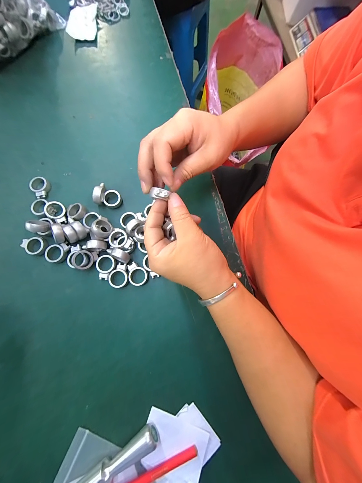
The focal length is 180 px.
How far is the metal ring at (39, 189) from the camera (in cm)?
26.7
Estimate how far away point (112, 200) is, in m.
0.258
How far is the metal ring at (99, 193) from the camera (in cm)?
25.9
